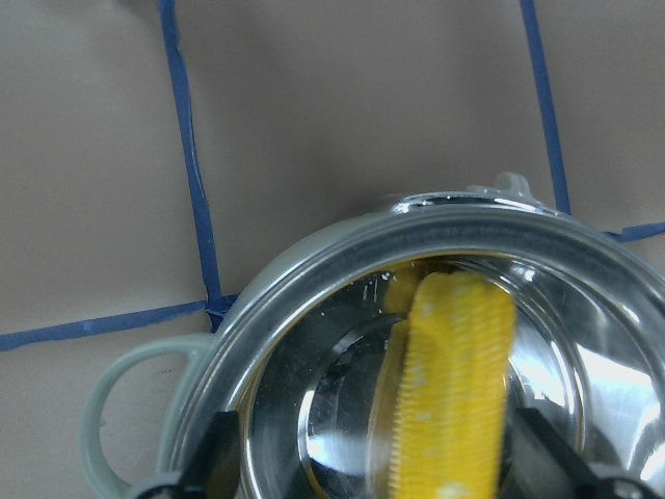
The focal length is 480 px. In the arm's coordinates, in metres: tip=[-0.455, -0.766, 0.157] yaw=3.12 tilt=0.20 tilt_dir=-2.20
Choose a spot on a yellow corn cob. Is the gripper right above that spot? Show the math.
Yellow corn cob: pixel (451, 399)
Where the gripper would land: (335, 363)
Error right in the image ≈ 0.050 m
Error up in the image ≈ -0.010 m
Image right, in the arm's axes = (cos(yaw), sin(yaw)) = (cos(3.12), sin(3.12)) = (-1.000, 0.022)
Image up, in the arm's axes = (-sin(yaw), cos(yaw)) = (-0.022, -1.000)
Move = error right × image right + error up × image up = 0.050 × (-1.000, 0.022) + (-0.010) × (-0.022, -1.000) = (-0.050, 0.011) m
New position = tip + move = (-0.455, -0.766) + (-0.050, 0.011) = (-0.505, -0.755) m
Length of the move = √((-0.050)² + 0.011²) = 0.051 m
Lined up (within 0.02 m)? 0.051 ≥ 0.02, so no
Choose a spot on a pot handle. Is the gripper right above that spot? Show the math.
Pot handle: pixel (107, 483)
Where the gripper would land: (335, 363)
Error right in the image ≈ -0.097 m
Error up in the image ≈ -0.028 m
Image right, in the arm's axes = (cos(yaw), sin(yaw)) = (cos(3.12), sin(3.12)) = (-1.000, 0.022)
Image up, in the arm's axes = (-sin(yaw), cos(yaw)) = (-0.022, -1.000)
Move = error right × image right + error up × image up = -0.097 × (-1.000, 0.022) + (-0.028) × (-0.022, -1.000) = (0.098, 0.026) m
New position = tip + move = (-0.455, -0.766) + (0.098, 0.026) = (-0.357, -0.740) m
Length of the move = √(0.098² + 0.026²) = 0.101 m
Lined up (within 0.02 m)? 0.101 ≥ 0.02, so no
